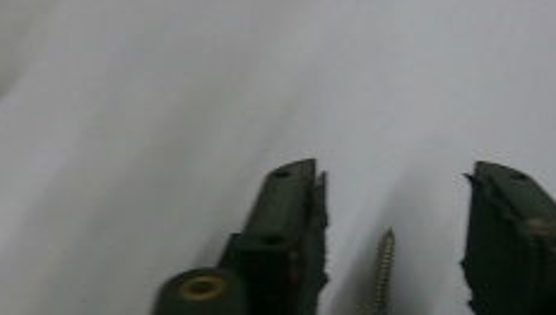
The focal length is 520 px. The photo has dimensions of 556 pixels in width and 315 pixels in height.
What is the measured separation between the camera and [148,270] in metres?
0.123

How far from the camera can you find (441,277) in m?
0.122

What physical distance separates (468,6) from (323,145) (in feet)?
0.224

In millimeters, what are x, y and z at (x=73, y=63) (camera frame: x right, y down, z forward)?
(-53, -25, 148)

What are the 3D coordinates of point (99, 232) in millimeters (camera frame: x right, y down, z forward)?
(-41, 18, 127)

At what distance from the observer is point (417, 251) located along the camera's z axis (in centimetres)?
12.5

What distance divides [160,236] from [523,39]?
12.0cm

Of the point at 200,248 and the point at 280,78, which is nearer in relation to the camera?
the point at 200,248

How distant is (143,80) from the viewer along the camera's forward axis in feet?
0.479

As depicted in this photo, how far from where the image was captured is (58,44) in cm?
15.1

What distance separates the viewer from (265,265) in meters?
0.074

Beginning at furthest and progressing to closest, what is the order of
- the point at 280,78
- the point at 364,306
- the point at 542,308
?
1. the point at 280,78
2. the point at 364,306
3. the point at 542,308

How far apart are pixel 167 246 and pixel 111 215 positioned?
1.5 centimetres

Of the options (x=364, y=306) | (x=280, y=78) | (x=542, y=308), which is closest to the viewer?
(x=542, y=308)

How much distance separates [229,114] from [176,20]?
0.034 metres

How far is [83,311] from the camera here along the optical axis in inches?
4.69

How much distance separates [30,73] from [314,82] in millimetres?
74

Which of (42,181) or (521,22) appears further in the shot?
(521,22)

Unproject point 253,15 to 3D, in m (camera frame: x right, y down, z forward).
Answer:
(-0.006, -0.041, 0.156)

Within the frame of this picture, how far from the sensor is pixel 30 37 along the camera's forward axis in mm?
151

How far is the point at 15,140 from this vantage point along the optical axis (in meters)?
0.138

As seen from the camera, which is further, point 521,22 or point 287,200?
point 521,22

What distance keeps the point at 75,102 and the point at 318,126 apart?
0.063m
